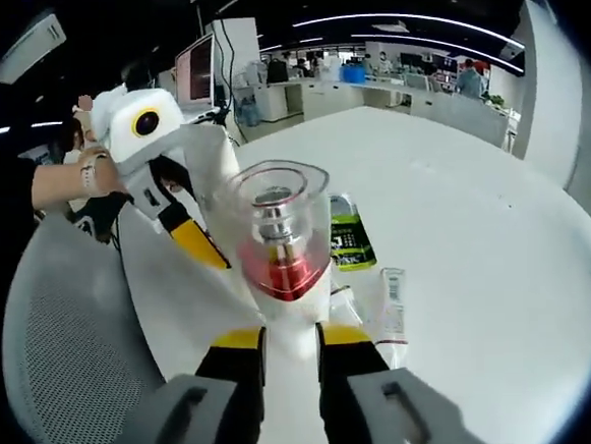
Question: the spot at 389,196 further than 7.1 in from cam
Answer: Yes.

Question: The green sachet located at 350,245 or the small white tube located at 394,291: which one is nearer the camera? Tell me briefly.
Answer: The small white tube is nearer the lens.

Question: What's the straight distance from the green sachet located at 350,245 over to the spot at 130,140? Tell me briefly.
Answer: roughly 10 in

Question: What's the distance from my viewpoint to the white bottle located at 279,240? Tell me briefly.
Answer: Somewhere near 3 in.

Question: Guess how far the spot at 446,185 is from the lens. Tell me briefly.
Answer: Roughly 14 in.

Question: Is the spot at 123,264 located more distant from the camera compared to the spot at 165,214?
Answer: Yes.

